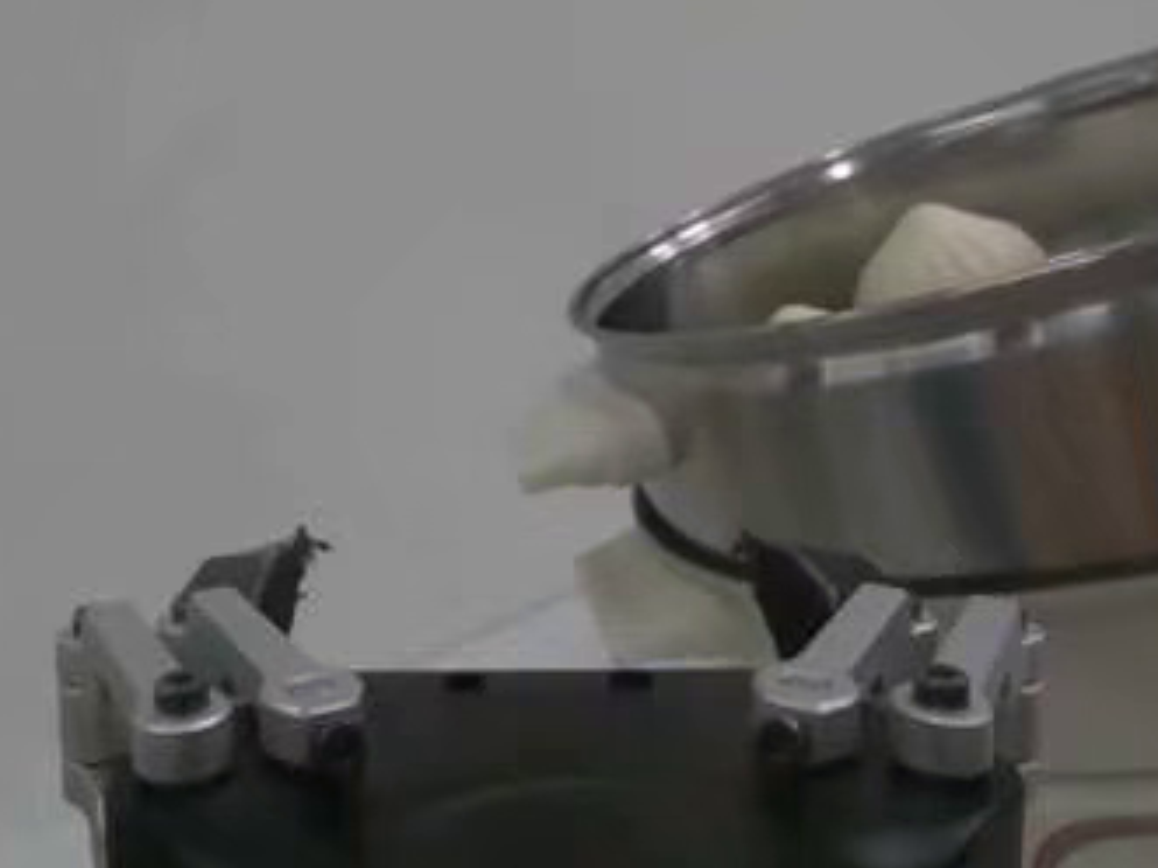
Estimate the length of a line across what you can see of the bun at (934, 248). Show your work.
True size: about 5.6 cm
Edges: (864, 263), (1018, 231)
Apparent size = sqrt((1018 - 864)^2 + (263 - 231)^2) = 157 px
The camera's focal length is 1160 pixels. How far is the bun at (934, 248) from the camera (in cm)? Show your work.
Distance from the camera = focal length * true size / apparent size = 1160 * 5.6 / 157 = 41.4 cm
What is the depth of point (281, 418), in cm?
66.6
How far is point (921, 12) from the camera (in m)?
0.72
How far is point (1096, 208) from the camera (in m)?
0.46
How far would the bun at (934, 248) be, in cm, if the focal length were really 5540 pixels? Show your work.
Distance from the camera = focal length * true size / apparent size = 5540 * 5.6 / 157 = 197.6 cm
